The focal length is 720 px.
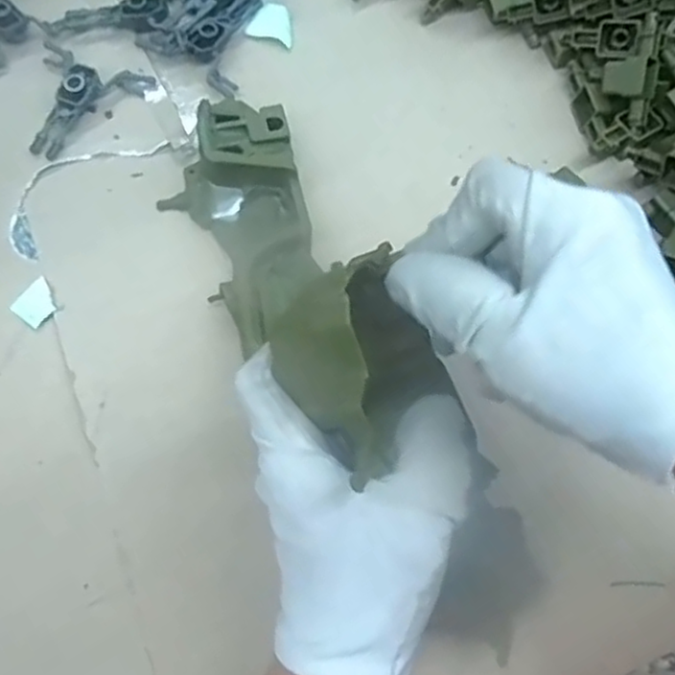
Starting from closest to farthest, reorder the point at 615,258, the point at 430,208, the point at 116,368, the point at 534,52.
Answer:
1. the point at 615,258
2. the point at 116,368
3. the point at 430,208
4. the point at 534,52

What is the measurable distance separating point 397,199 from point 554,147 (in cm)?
10.6

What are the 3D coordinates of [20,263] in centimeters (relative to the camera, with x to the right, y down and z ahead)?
(-17.7, -4.1, 39.7)

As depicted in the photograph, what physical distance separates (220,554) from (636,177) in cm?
31.4

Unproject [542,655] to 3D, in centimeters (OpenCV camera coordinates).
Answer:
(9.5, 14.8, 33.6)

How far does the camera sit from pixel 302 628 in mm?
254

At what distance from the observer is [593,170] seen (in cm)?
43.6

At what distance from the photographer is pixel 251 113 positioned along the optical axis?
0.416 meters

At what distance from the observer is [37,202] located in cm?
41.2

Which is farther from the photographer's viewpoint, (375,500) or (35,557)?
(35,557)

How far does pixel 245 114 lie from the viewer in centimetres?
41.6

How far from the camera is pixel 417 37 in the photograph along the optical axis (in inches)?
18.64

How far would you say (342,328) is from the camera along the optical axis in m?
0.235

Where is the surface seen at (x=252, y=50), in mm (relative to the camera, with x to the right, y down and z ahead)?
(-55, -184, 463)

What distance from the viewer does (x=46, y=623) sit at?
328 millimetres

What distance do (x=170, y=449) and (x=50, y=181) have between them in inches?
7.09

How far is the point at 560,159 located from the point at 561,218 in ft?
0.779

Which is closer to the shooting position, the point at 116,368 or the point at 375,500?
the point at 375,500

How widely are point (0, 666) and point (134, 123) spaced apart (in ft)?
0.995

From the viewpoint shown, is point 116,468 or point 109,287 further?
point 109,287

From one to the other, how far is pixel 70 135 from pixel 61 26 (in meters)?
0.082

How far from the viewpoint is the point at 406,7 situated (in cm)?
48.2

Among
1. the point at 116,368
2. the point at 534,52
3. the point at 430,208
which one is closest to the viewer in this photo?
the point at 116,368
